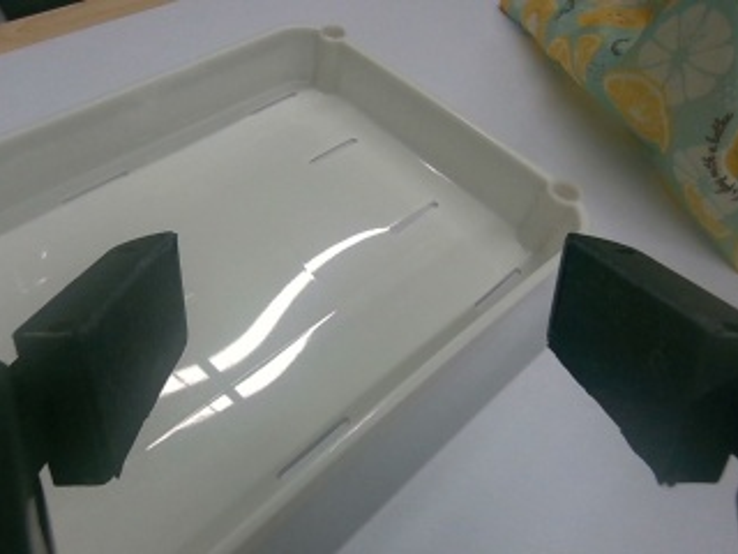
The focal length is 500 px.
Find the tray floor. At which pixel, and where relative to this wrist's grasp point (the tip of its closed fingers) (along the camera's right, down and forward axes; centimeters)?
(229, 278), offset (-6.7, -0.6, 11.5)

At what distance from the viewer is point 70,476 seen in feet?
0.232

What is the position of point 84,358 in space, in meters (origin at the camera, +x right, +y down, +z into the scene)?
(-0.039, 0.011, 0.066)

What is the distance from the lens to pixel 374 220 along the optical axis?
261 millimetres

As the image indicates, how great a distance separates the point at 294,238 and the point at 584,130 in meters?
0.212

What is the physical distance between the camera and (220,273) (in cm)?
22.9

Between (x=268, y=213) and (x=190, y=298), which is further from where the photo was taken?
(x=268, y=213)

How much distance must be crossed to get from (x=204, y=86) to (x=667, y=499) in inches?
11.27

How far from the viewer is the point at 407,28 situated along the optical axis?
38.0 cm

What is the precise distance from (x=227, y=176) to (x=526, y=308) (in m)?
0.168

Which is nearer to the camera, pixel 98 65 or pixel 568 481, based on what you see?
pixel 568 481

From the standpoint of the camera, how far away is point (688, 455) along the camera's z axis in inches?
3.12

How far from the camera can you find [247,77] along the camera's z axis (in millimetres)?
283

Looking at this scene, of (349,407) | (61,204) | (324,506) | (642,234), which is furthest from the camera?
(642,234)

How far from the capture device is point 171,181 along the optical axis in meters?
0.257

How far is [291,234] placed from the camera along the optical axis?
0.248m

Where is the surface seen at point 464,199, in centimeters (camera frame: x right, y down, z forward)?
(5.2, -4.2, 27.8)

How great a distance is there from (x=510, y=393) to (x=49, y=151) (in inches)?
9.32
